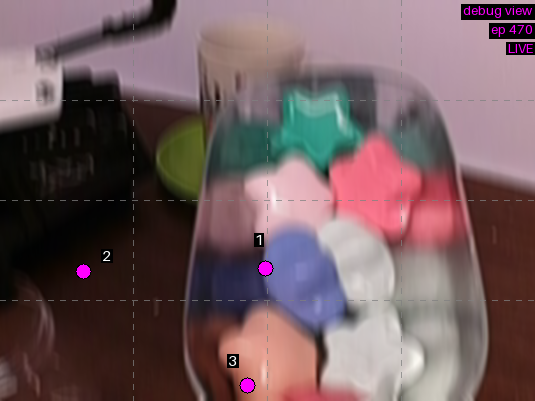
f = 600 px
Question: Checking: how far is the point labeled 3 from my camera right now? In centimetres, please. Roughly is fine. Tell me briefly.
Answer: It's 11 centimetres away.

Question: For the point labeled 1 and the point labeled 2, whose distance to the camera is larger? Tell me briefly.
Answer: That's the point labeled 2.

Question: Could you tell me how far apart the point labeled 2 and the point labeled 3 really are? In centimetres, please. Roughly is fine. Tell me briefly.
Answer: Straight line: 38 centimetres.

